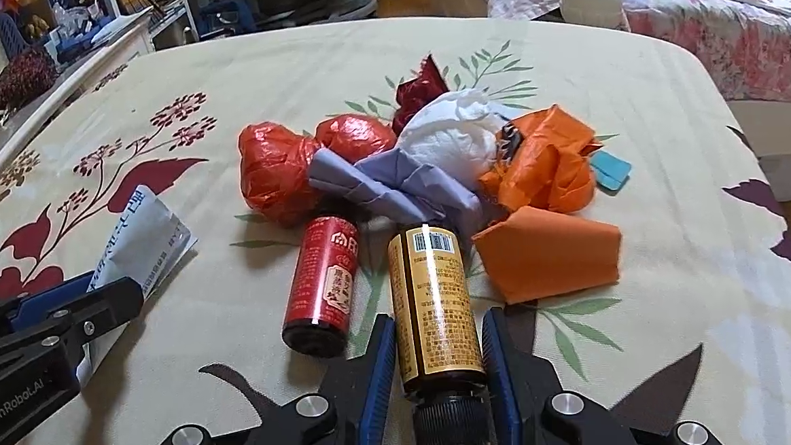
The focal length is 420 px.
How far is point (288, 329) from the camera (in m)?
0.132
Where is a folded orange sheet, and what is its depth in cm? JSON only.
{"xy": [552, 257], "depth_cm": 14.8}
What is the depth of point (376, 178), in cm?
17.1
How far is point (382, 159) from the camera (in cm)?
16.7
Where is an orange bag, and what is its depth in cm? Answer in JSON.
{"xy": [541, 168], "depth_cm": 15.2}
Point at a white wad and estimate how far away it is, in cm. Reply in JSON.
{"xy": [456, 134], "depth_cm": 17.1}
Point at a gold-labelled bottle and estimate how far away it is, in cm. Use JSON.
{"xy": [436, 311], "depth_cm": 11.1}
